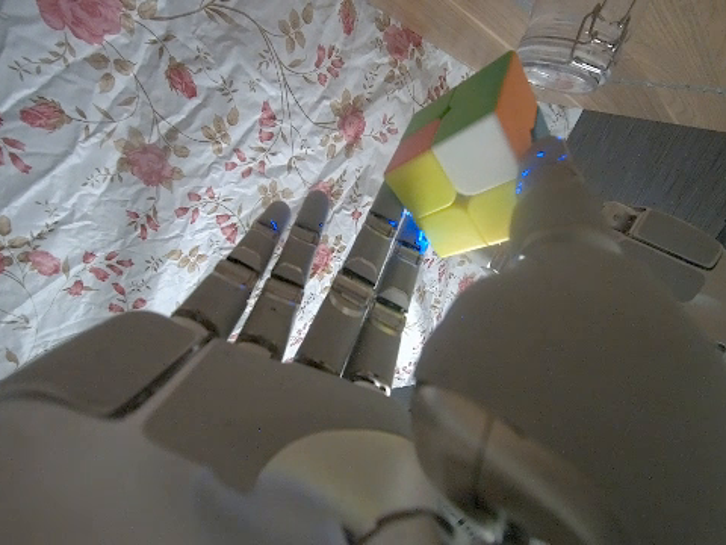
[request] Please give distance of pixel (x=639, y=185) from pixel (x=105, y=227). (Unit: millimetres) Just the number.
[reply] 2078
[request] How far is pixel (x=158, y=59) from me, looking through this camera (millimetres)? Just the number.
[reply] 437
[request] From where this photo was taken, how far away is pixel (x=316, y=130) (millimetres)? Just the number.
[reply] 580
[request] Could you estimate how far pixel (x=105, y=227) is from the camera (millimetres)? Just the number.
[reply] 480
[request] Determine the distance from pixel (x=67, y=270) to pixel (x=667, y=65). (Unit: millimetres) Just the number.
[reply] 836
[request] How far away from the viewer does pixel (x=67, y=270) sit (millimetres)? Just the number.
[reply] 469
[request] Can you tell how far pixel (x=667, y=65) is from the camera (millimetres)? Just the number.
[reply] 446
